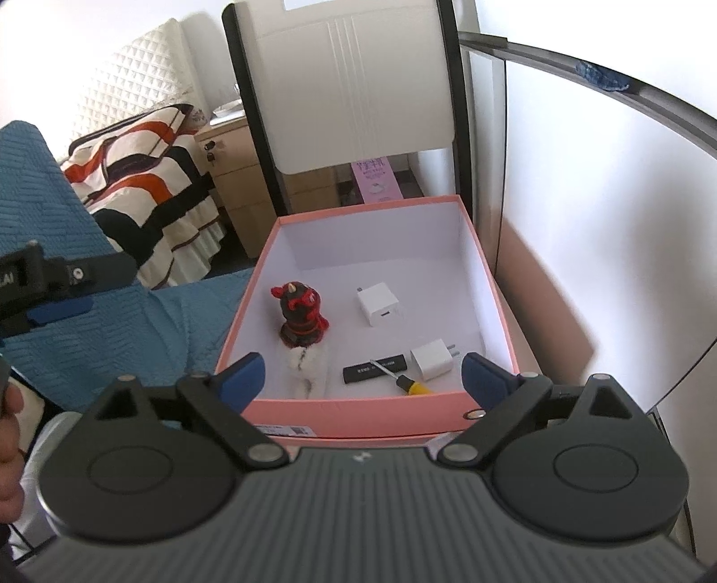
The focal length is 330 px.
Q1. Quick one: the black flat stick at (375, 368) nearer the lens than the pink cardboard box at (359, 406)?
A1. No

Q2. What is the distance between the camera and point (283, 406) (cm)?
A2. 29.5 centimetres

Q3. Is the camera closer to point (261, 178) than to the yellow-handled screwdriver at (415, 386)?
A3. No

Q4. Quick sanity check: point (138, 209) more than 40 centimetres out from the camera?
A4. Yes

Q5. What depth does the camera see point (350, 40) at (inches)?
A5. 15.5 inches

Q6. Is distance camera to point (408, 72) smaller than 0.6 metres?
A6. Yes

